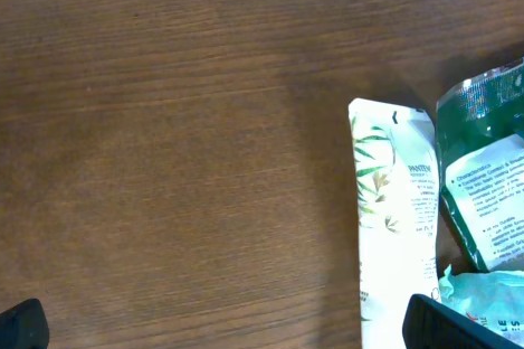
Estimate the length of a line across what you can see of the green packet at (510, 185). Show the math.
Physical size ≈ 12.5 cm
Edge pixels: (510, 65), (510, 270)
Size in the image = 270 − 65 = 205 px
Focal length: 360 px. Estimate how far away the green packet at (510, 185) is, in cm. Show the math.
Distance from the camera = focal length × physical size / size in the image = 360 × 12.5 / 205 = 22.0 cm
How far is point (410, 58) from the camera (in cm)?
24.0
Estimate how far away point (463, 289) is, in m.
0.216
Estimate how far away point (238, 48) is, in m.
0.242
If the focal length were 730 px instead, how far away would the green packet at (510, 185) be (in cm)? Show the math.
Distance from the camera = focal length × physical size / size in the image = 730 × 12.5 / 205 = 44.5 cm
